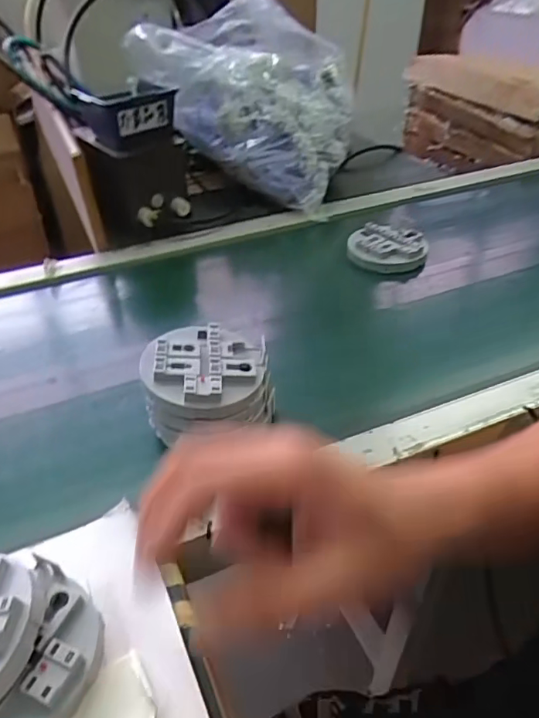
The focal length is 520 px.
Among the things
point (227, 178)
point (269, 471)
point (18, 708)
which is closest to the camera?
point (269, 471)

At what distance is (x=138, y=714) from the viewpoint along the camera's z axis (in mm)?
282

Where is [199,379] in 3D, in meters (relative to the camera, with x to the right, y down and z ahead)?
(-0.056, 0.017, 0.416)

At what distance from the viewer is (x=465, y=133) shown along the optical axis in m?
1.154

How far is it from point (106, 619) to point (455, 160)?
1169 mm

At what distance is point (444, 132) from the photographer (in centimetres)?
117.9

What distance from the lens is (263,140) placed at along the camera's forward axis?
2.604ft

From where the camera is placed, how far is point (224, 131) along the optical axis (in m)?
0.802

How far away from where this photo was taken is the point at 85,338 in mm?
749

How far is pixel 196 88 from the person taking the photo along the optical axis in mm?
832

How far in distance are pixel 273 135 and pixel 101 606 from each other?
67.5 cm

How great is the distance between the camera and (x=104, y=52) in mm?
1127

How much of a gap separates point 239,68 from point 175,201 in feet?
0.697

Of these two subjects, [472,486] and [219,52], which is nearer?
[472,486]

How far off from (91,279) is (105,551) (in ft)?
1.432

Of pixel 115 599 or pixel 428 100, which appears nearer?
pixel 115 599

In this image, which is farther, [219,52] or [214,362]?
[219,52]

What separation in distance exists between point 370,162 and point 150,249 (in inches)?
20.05

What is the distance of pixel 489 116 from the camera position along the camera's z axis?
1.074m

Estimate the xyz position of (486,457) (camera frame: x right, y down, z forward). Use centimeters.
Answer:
(13.7, 6.3, 33.1)

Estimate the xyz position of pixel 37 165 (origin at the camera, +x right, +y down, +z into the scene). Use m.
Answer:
(-0.903, -0.748, 2.061)

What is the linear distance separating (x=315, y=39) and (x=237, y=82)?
0.169 meters

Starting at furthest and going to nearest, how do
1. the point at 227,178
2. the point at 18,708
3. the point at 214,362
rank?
1. the point at 227,178
2. the point at 214,362
3. the point at 18,708
